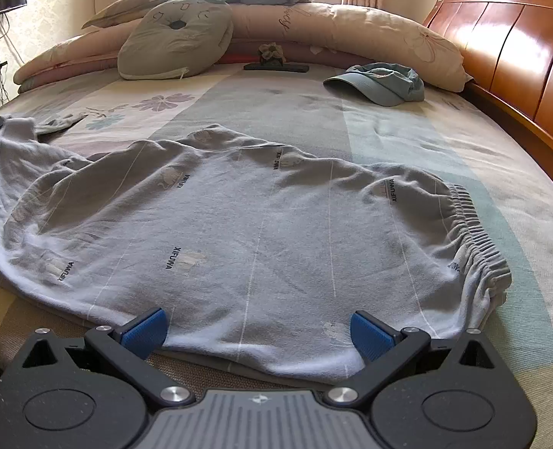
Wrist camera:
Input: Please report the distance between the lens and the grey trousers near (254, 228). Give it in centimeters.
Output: approx. 19.9 centimeters
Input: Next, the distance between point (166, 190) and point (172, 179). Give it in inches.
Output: approx. 0.6 inches
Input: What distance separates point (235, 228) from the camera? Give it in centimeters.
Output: approx. 19.7 centimeters
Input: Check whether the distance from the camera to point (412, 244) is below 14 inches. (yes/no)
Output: yes
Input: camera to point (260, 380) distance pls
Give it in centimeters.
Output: approx. 12.3 centimeters
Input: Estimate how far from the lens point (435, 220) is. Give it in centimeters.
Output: approx. 19.4 centimeters
